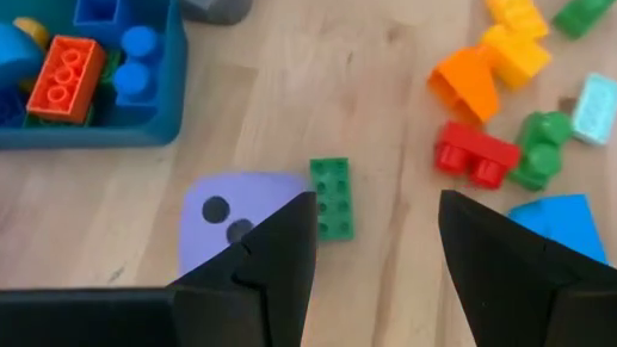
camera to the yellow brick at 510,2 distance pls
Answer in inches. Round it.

14

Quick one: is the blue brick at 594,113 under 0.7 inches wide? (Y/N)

N

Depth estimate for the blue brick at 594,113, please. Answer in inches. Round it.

14

